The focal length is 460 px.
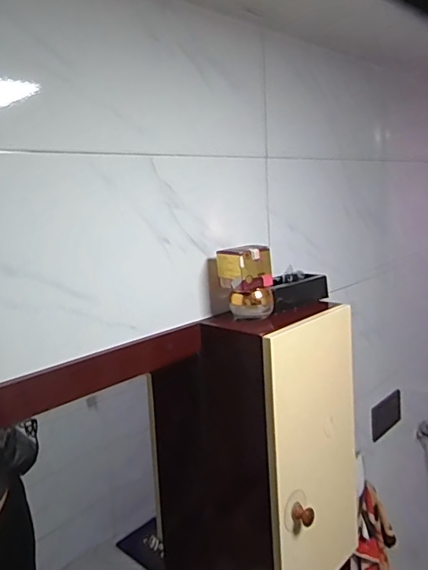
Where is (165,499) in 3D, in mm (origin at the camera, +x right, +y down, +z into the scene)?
(-109, 416, 952)

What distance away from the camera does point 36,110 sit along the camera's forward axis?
0.51 metres

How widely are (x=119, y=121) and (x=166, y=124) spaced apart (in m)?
0.10

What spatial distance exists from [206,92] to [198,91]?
0.065 ft

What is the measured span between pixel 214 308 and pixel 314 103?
0.52m

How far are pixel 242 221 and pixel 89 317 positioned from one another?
1.169 feet

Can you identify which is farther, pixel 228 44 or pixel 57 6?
pixel 228 44

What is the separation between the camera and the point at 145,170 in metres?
0.65

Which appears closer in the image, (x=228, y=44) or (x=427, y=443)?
(x=228, y=44)

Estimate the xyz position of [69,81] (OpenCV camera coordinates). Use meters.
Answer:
(-0.186, -0.262, 0.537)

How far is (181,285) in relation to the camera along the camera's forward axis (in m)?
0.74

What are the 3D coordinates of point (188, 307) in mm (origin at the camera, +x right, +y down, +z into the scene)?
(-49, 31, 746)

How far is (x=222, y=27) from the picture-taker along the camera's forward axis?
73.5 centimetres

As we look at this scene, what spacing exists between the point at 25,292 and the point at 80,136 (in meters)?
0.21

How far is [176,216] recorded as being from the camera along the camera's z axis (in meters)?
0.71

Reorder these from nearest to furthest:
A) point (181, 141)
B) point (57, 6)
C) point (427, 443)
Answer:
point (57, 6) → point (181, 141) → point (427, 443)

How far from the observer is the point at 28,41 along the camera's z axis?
1.599ft

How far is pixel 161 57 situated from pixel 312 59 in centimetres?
43.7

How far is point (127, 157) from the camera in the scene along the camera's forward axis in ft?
2.04

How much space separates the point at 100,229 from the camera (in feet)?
2.01

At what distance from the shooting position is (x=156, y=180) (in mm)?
670

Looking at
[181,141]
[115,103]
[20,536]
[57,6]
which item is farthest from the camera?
[20,536]

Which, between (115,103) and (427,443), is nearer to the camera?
(115,103)
